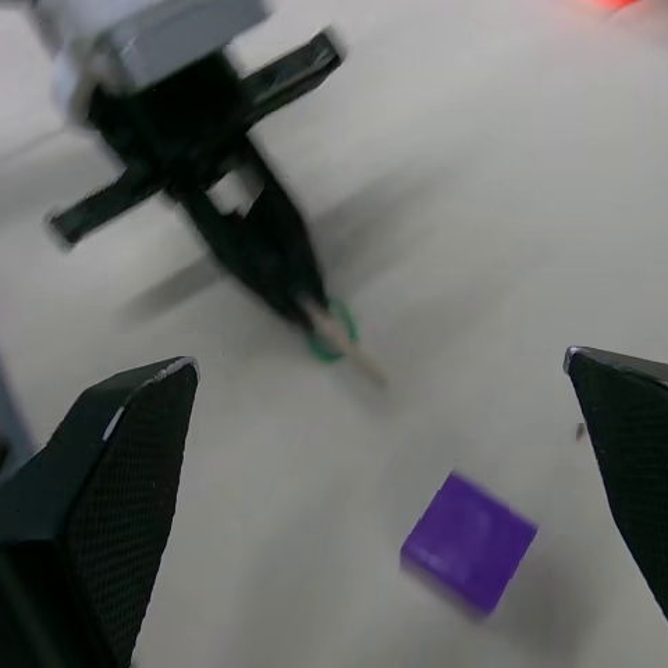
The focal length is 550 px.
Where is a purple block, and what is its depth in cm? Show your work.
Position in the image: (468, 543)
Endpoints: (423, 514), (513, 575)
Apparent span = sqrt((513 - 423)^2 + (575 - 514)^2) = 109 px
Actual span ≈ 2.8 cm
Distance = focal length * actual span / apparent span = 550 * 2.8 / 109 = 14.1 cm
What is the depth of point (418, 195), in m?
0.27
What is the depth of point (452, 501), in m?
0.16
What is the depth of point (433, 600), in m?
0.16
